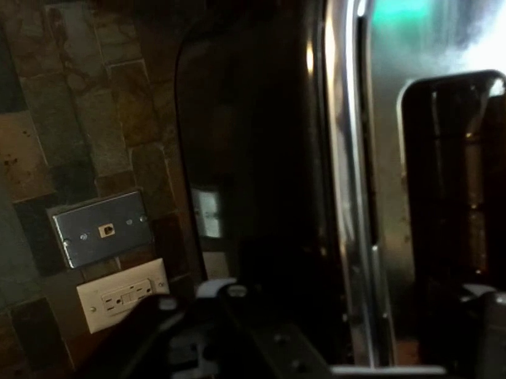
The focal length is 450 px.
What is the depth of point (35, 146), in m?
0.530
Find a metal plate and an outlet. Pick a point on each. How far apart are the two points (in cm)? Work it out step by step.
Metal plate: pixel (102, 230), depth ≈ 59.0 cm
Outlet: pixel (122, 295), depth ≈ 62.6 cm
Difference in the image plane ≈ 9.4 cm
Depth difference = 62.6 − 59.0 = 3.6 cm
Total distance = √(difference in the image plane² + depth difference²) = √(9.4² + 3.6²) = 10.1 cm
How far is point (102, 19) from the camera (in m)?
0.525
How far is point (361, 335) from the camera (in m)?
0.135
